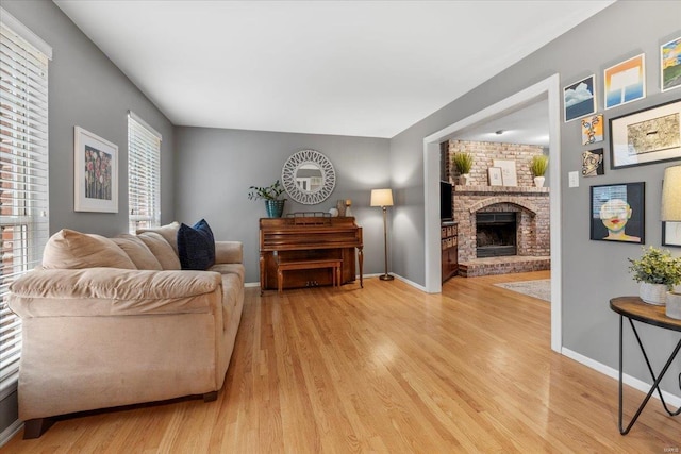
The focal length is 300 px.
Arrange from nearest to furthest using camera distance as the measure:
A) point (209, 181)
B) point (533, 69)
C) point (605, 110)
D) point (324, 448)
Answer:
point (324, 448)
point (605, 110)
point (533, 69)
point (209, 181)

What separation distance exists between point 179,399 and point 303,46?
254 centimetres

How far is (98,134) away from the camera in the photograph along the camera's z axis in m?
2.31

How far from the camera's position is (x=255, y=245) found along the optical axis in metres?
4.55

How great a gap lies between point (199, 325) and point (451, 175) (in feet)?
16.3

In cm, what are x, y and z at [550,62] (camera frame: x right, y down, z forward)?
(161, -126, 228)

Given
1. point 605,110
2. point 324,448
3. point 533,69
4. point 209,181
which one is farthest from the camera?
point 209,181

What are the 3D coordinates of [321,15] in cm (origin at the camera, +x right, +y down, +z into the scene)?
(-12, -139, 195)

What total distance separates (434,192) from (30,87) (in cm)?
385

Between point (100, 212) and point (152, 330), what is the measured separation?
1.37 m

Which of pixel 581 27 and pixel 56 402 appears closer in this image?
pixel 56 402

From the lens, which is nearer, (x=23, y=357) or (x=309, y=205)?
(x=23, y=357)

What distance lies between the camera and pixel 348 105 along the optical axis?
3.57 meters

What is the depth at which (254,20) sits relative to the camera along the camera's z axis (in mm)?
2006

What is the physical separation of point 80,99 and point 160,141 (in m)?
1.71

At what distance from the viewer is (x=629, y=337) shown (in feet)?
5.96

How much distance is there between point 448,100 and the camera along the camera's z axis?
135 inches

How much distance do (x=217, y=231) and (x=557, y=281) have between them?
4117mm

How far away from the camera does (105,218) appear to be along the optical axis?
244 centimetres

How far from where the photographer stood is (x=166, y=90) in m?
3.09

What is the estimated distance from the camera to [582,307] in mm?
2096

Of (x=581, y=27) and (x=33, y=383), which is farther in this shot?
(x=581, y=27)

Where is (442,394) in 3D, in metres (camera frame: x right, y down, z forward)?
(0.59, 0.98, 1.74)
